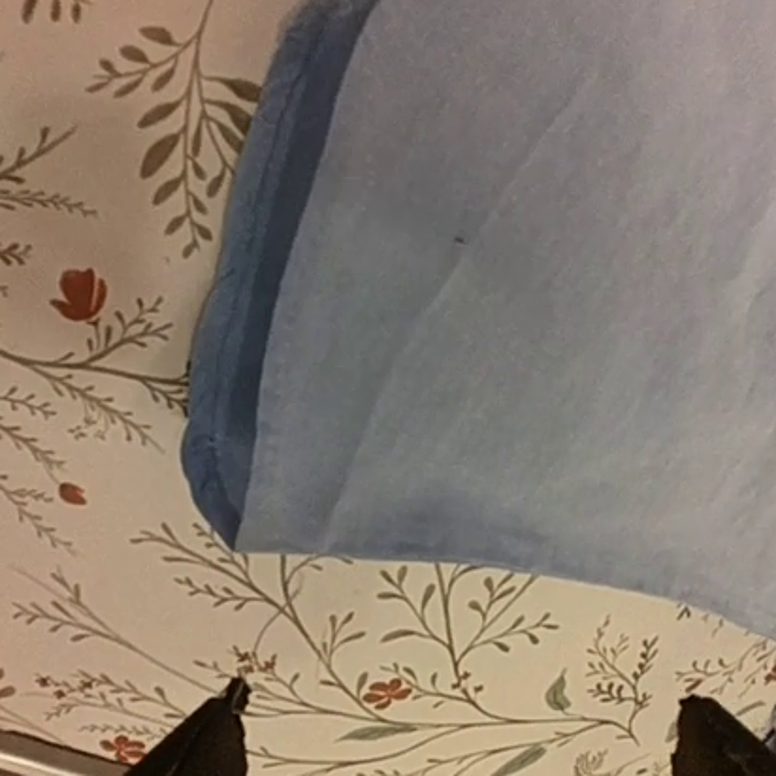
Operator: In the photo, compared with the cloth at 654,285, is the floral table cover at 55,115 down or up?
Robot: up
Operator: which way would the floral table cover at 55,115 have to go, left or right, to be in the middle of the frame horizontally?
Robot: right
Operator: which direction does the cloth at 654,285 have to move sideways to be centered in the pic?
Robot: left
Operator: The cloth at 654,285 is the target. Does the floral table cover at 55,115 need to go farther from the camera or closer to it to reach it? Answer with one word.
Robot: farther
